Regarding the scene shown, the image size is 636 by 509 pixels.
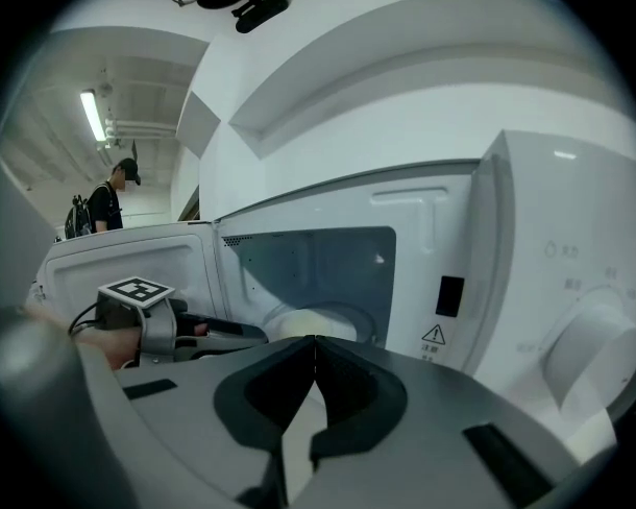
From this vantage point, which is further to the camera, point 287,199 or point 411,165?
point 287,199

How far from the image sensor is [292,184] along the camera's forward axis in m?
0.523

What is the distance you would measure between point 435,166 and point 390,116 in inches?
15.30

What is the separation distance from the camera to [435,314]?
7.1 cm

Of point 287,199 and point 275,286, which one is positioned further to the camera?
point 275,286

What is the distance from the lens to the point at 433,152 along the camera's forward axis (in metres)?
0.255

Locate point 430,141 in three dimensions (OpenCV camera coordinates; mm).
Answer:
(240, -245, 253)

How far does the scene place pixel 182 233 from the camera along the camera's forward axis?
0.676ft

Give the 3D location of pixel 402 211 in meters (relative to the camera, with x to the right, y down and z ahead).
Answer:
(0.045, -0.023, 0.076)

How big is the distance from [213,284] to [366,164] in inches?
16.76

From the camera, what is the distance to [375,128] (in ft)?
1.047

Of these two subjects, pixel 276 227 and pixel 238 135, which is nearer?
pixel 276 227

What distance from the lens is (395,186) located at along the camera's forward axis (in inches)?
2.99

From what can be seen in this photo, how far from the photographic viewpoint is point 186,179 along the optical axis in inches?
54.66

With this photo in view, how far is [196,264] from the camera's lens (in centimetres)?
22.6

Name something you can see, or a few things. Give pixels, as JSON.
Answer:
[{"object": "round knob", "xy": [586, 344]}, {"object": "person", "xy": [113, 203]}]

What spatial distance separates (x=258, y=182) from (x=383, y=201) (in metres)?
0.696

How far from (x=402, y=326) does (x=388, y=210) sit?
2.77 inches
